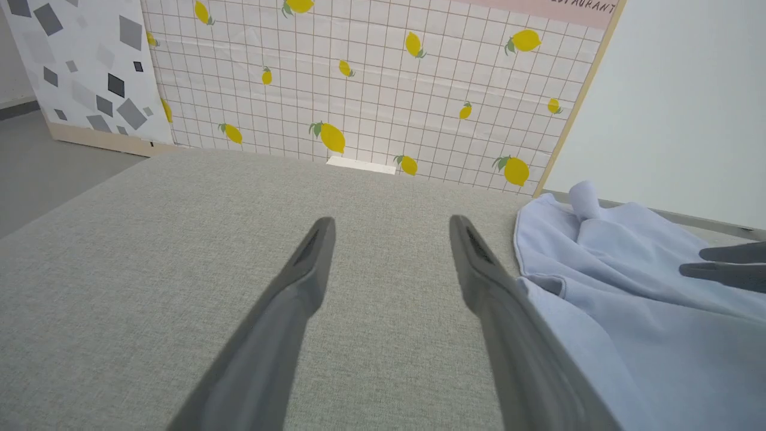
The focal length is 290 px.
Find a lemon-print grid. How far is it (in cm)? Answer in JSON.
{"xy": [389, 112], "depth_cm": 87.7}
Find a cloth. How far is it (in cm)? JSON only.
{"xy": [660, 331], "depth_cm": 21.7}
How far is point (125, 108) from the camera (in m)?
0.980
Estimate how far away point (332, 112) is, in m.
0.901
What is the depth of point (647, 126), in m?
0.947
